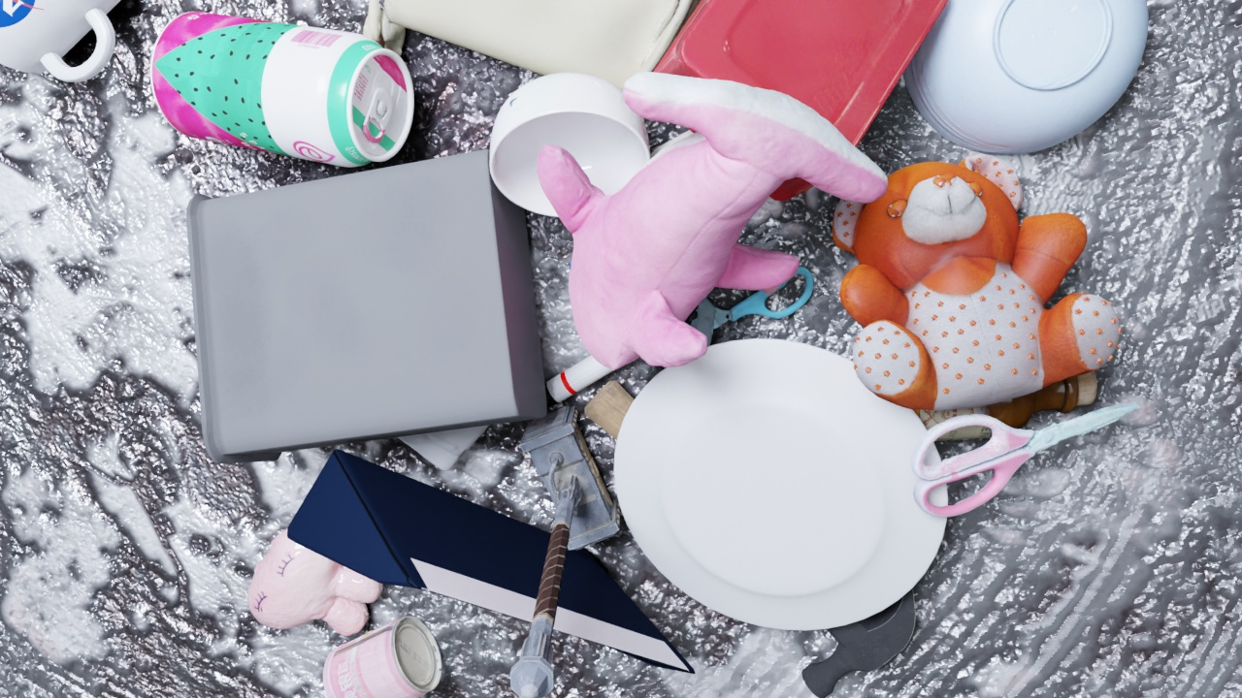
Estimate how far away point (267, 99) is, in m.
0.574
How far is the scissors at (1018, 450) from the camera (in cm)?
59.7
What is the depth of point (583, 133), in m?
0.562
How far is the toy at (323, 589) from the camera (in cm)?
75.6
